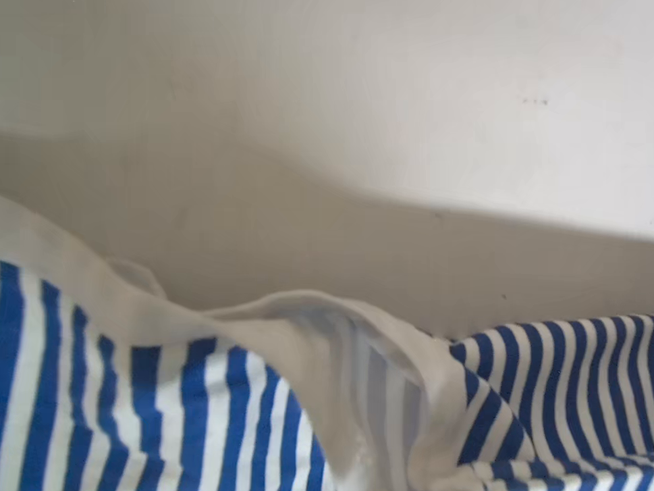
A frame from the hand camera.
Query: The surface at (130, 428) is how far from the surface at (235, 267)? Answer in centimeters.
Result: Approximately 4.6 centimeters.
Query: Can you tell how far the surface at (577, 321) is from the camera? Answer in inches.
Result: Approximately 5.6 inches.
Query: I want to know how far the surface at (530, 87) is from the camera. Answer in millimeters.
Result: Maybe 124 millimeters.
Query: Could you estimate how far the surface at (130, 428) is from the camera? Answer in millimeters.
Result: 131 millimeters from the camera.
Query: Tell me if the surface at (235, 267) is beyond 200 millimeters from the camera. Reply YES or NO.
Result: NO
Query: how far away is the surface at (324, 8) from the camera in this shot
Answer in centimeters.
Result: The depth is 11.4 centimeters.
